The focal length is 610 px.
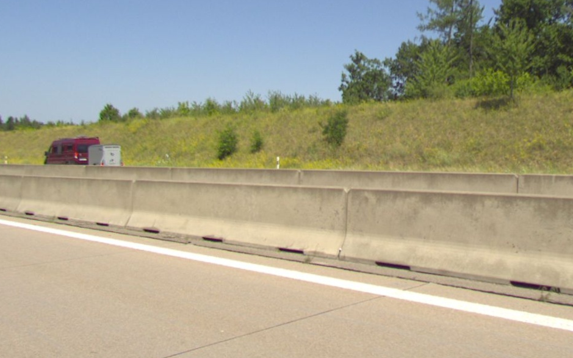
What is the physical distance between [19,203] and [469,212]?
14.0m

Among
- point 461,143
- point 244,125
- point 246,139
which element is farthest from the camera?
point 244,125

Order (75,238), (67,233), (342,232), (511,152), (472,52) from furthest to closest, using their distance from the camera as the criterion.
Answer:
(472,52) → (511,152) → (67,233) → (75,238) → (342,232)

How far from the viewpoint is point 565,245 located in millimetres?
6232

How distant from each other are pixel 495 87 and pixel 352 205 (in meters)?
37.5

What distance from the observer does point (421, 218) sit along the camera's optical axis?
771 centimetres

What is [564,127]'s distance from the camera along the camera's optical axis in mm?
33285

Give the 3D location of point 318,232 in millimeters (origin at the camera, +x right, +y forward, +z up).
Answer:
(499, 9092, -765)

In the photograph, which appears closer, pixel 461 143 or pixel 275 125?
pixel 461 143

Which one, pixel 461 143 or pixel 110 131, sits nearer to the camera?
pixel 461 143

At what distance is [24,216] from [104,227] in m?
4.22

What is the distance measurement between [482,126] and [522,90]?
22.3 ft

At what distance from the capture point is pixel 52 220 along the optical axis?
15.0 m

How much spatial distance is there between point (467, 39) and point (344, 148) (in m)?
27.4

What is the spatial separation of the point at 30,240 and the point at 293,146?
37794 millimetres

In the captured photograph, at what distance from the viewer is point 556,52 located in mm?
65552

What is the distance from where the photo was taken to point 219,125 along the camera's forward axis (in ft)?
205

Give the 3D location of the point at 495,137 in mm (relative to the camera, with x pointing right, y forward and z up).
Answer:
(12811, 35994, 2446)

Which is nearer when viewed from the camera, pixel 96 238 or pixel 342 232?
pixel 342 232

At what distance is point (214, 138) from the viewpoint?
196 feet

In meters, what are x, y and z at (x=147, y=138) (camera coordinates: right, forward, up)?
(-15.08, 69.98, 4.46)

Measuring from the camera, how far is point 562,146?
31919 millimetres

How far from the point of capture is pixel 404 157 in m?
38.8
